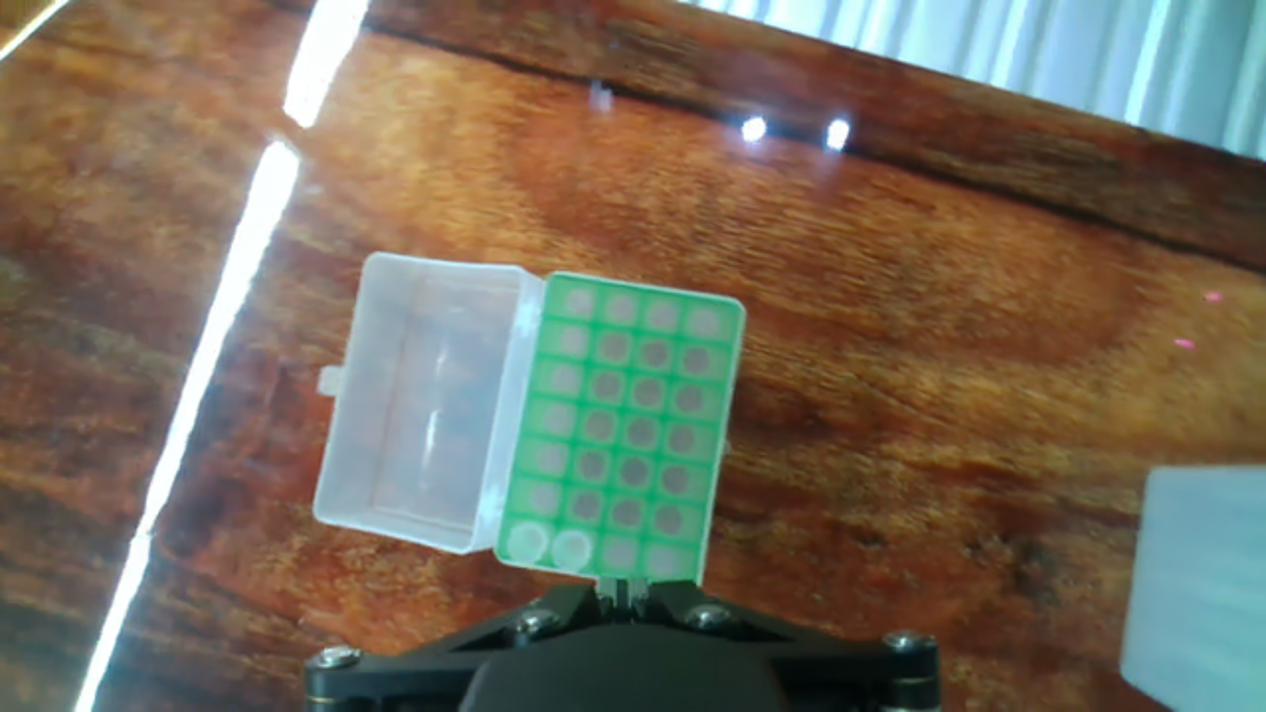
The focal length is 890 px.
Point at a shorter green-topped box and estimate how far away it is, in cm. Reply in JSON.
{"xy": [635, 356], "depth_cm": 37.3}
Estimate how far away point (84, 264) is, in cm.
51.6
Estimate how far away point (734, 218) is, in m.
0.515
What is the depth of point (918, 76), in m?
0.521
